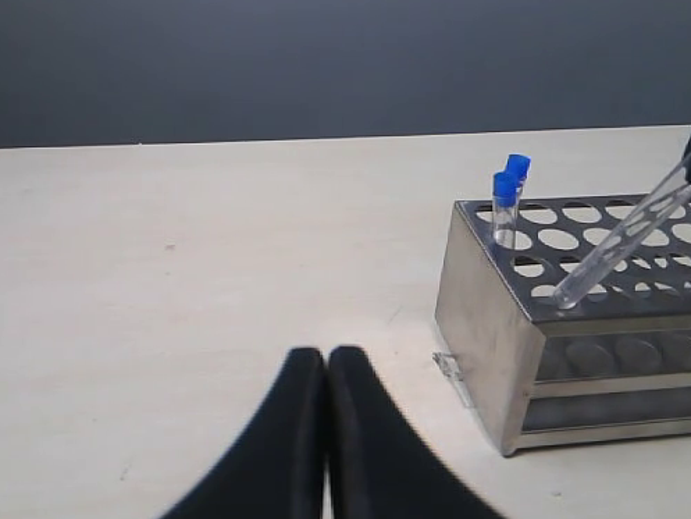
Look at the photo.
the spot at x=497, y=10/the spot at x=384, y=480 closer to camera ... The spot at x=384, y=480.
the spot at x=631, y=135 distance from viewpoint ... 76 cm.
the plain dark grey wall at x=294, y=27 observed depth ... 90 cm.
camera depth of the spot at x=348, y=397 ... 10 cm.
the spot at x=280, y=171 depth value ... 64 cm.
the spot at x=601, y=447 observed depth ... 38 cm.
